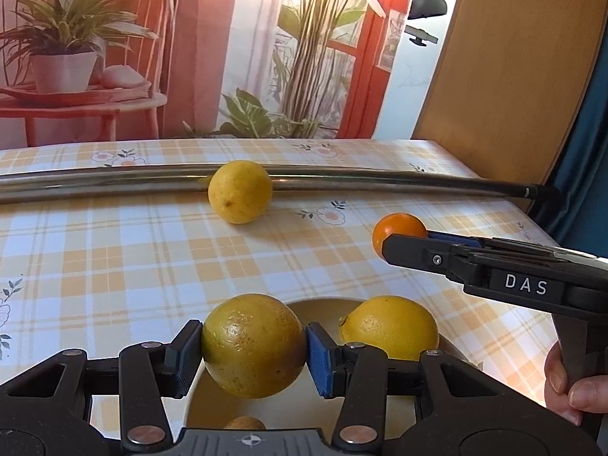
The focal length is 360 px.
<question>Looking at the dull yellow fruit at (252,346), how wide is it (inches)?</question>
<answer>~1.5 in.</answer>
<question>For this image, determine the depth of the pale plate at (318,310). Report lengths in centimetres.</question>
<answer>~23.2 cm.</answer>
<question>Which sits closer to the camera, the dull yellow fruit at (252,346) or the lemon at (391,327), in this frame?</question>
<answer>The dull yellow fruit.</answer>
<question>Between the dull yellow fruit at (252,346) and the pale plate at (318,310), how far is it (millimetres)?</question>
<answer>~117 mm.</answer>
